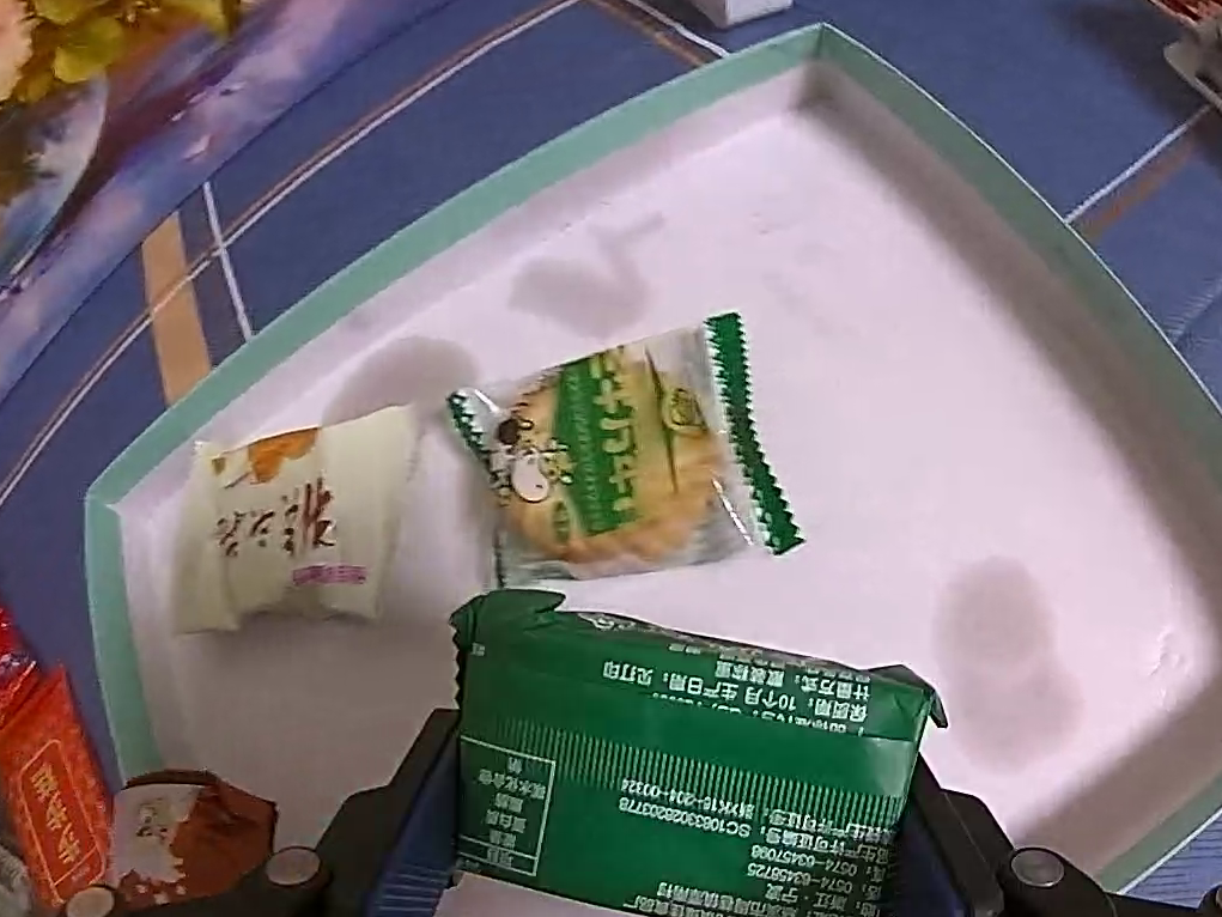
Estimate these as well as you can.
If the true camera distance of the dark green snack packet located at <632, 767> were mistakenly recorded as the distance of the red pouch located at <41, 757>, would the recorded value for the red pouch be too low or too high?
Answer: Too low.
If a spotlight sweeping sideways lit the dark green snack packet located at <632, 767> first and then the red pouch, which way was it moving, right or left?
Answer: Left.
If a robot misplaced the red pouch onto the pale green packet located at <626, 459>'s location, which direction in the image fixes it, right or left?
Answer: Left.
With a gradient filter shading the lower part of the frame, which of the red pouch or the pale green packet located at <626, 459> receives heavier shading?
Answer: The red pouch.
